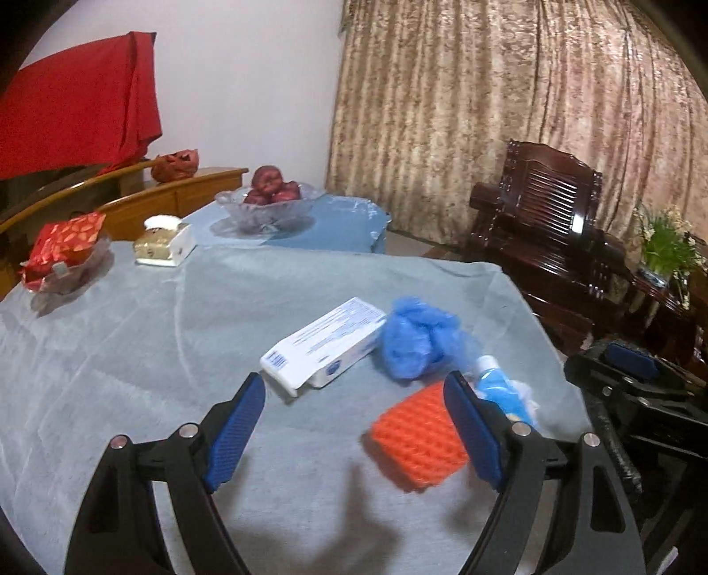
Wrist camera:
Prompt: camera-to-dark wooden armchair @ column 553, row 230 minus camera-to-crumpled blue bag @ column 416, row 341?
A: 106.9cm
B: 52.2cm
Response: A: 106.9cm

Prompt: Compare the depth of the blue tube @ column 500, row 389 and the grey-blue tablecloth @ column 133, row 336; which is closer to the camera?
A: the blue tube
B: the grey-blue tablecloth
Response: A: the blue tube

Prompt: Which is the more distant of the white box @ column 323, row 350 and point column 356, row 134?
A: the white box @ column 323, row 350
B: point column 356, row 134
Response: B: point column 356, row 134

